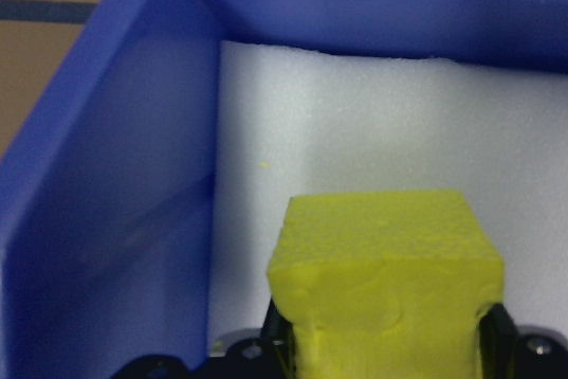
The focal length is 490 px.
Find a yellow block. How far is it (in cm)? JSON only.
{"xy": [386, 295], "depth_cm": 13.4}
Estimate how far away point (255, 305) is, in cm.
19.9
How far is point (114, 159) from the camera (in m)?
0.13
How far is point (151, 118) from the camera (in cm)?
14.9
